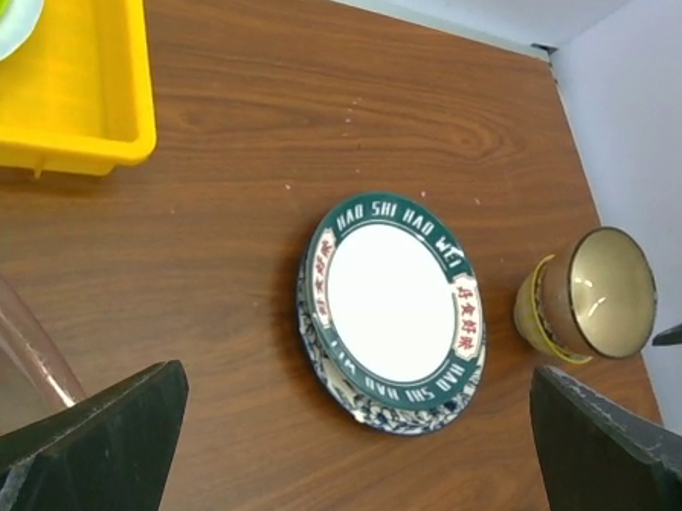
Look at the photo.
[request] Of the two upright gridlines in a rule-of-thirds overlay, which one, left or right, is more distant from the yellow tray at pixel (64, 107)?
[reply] right
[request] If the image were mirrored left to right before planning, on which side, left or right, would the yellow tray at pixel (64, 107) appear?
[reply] right
